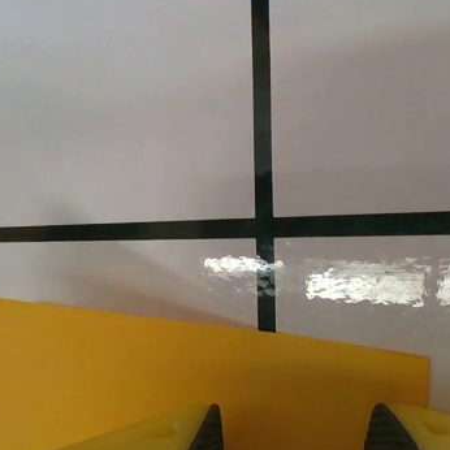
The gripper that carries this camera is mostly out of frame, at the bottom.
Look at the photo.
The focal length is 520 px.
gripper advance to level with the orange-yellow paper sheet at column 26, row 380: 0.03 m
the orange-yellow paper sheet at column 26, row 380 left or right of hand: left
